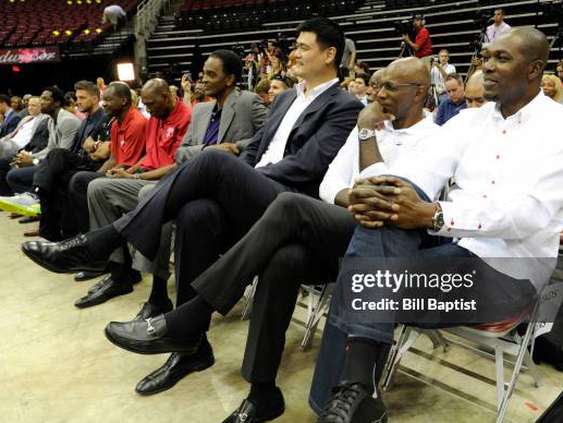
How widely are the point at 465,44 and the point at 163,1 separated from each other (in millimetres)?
10088

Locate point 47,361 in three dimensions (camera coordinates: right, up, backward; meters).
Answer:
(-0.99, -0.64, -2.20)

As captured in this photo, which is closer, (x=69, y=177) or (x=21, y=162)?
(x=69, y=177)

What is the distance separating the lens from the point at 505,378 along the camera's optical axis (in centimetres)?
199

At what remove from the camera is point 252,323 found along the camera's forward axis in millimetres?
1642

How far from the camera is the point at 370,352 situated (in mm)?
1387

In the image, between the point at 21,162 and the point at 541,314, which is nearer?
the point at 541,314

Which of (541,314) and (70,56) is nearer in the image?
(541,314)

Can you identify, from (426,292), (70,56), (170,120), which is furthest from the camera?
(70,56)

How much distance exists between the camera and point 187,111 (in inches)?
132

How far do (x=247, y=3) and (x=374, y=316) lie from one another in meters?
14.4

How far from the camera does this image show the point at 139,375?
2058 millimetres

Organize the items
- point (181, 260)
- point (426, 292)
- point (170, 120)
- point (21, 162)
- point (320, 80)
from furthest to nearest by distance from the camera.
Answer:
point (21, 162) > point (170, 120) > point (320, 80) > point (181, 260) > point (426, 292)

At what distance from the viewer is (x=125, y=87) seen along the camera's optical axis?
11.2ft

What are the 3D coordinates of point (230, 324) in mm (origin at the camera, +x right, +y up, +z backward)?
(-249, -548, -2527)

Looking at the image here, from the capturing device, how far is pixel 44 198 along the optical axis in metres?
3.74

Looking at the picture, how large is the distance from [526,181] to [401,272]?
49cm

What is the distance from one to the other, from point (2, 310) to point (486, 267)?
246 cm

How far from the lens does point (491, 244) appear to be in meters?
1.60

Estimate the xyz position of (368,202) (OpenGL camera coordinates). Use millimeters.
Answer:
(247, 26, -1471)

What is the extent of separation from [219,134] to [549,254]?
1.87 m

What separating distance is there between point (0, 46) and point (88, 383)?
13.1m

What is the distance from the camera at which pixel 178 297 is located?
6.48 feet
